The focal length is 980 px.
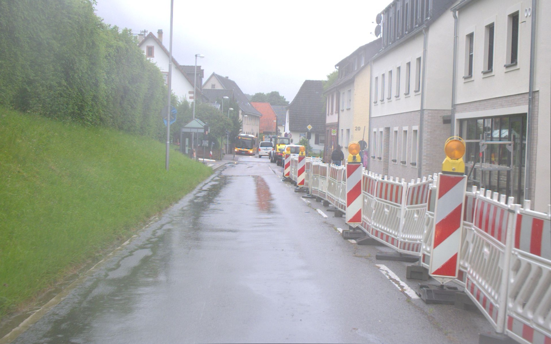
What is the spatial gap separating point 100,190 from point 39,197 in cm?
386

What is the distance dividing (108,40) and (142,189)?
44.3 ft

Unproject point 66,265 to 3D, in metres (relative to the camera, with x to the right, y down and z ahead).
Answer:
(-2.31, 1.07, 10.96)

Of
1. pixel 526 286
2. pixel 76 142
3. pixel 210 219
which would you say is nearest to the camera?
pixel 526 286

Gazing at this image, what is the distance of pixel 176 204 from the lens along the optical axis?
24.5 meters

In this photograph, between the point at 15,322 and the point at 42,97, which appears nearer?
the point at 15,322

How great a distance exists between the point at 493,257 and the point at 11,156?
8950 mm

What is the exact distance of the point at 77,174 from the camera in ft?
63.3

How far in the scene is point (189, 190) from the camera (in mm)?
31553

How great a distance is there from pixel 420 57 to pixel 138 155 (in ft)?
43.6

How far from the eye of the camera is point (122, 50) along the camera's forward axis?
132 feet

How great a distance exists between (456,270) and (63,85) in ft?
71.6

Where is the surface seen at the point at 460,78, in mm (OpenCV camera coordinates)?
(7020, -3368, 36900)

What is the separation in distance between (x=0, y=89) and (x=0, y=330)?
51.5 ft

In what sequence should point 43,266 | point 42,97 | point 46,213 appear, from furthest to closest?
point 42,97 > point 46,213 > point 43,266

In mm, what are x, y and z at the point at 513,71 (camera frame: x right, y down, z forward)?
(6213, -2512, 25500)

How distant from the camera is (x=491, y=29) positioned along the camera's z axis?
2806cm

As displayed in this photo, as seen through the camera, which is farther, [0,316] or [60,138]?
[60,138]

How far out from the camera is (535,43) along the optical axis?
77.2 ft

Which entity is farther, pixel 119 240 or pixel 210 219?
pixel 210 219

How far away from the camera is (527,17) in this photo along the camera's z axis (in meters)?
24.5

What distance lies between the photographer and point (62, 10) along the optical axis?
27255 millimetres

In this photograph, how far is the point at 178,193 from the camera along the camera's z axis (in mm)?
27680
